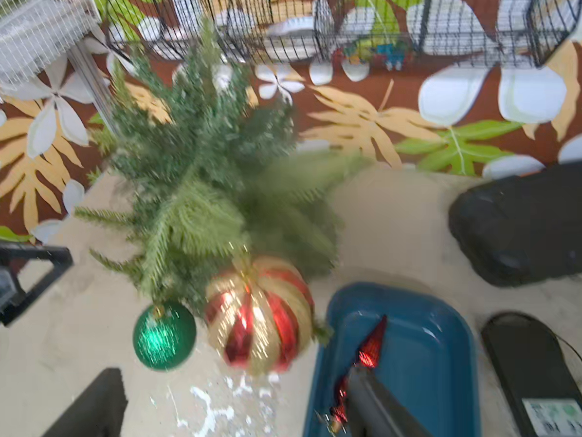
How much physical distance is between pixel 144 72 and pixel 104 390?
0.234 metres

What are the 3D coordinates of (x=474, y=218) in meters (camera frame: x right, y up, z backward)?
(0.255, 0.003, -0.526)

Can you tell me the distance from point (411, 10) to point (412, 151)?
0.248 metres

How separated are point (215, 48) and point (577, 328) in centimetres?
54.9

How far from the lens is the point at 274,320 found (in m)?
0.200

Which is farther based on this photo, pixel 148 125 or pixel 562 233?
pixel 562 233

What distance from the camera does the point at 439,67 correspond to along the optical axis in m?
0.547

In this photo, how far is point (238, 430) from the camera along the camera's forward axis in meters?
0.439

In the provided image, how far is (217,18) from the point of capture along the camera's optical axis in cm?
55.6

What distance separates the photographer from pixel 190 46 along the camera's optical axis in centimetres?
29.2

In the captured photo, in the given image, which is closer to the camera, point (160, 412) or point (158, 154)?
point (158, 154)

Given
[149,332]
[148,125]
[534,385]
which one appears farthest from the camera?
[534,385]

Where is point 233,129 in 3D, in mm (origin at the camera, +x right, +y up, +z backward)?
(-48, 68, -258)

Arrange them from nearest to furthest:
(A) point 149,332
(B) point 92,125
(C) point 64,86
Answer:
(A) point 149,332
(C) point 64,86
(B) point 92,125

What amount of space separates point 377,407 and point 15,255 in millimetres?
267

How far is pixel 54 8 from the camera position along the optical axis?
1.676 ft

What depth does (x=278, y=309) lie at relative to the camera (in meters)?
0.202

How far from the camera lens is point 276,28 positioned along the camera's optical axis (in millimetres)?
484

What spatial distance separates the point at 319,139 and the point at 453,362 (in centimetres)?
43.4

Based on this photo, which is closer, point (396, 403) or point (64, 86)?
point (396, 403)

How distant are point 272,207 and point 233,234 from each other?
0.378 ft

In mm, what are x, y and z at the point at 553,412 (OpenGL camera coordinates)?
(274, -192, -422)

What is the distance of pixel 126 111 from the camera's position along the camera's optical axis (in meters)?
0.217
